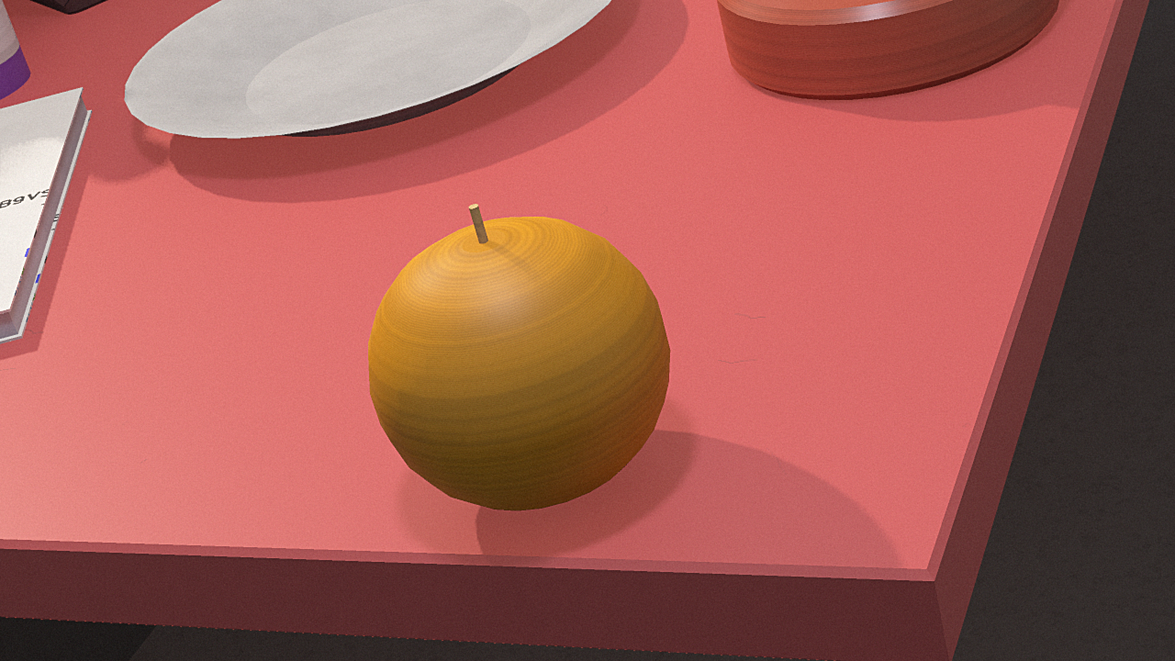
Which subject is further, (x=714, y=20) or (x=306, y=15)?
(x=306, y=15)

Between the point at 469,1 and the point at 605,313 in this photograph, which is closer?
the point at 605,313

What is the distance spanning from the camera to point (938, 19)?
0.69 metres

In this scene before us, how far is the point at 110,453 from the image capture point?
0.61 meters

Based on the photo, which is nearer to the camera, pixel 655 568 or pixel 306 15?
pixel 655 568

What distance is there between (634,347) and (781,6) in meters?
0.24

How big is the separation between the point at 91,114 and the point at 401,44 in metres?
0.15

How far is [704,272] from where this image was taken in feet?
2.05

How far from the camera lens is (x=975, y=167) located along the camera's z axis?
2.109ft

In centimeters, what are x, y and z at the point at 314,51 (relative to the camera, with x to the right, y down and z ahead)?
(-12.0, -12.2, 87.7)

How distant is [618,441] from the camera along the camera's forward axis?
504mm

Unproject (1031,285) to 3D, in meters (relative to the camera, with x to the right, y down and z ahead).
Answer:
(0.128, -0.013, 0.576)

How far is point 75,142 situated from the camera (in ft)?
2.79

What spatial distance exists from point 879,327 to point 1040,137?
0.12m

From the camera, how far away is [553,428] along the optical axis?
49.1 centimetres

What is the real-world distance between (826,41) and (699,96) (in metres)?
0.06

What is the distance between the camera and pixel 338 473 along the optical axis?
572 millimetres

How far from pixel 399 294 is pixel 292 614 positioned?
0.10 meters

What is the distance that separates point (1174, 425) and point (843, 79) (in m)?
0.92

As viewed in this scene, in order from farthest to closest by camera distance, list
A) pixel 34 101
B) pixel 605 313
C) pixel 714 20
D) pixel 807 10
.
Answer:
1. pixel 34 101
2. pixel 714 20
3. pixel 807 10
4. pixel 605 313

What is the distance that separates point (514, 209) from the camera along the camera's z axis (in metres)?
0.70

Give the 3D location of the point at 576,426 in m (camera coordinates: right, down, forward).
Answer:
(-0.003, 0.024, 0.494)

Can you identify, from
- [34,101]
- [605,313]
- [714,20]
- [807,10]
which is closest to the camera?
[605,313]
